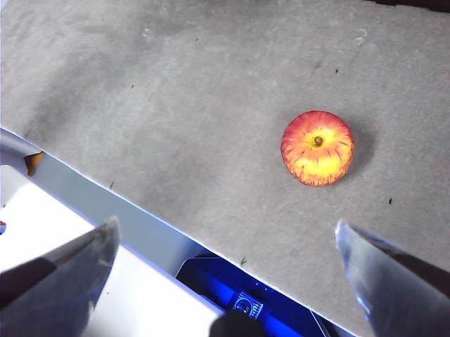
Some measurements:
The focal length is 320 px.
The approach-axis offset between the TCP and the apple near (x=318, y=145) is 17.1 cm.
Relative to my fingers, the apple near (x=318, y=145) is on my right.
